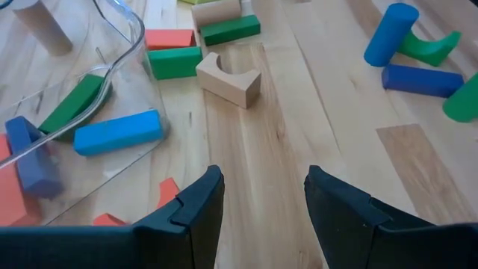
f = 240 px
Prompt: how much sideways and how much vertical for the gripper to target the blue cylinder
Response: 145 mm right, then 85 mm up

Prompt: how much sideways and how much vertical for the gripper to target the tan wooden arch block at (x=236, y=87)
Response: 15 mm left, then 21 mm up

Prompt: How far in front of the tool tip does the blue cylinder sit along the gripper's axis, ignoring sideways offset?
Response: 164 mm

Prompt: Tell me whether the jaws would still fall short of the tan wooden arch block at (x=236, y=87) once pushed 60 mm along their axis. Answer yes or no.
Response: yes

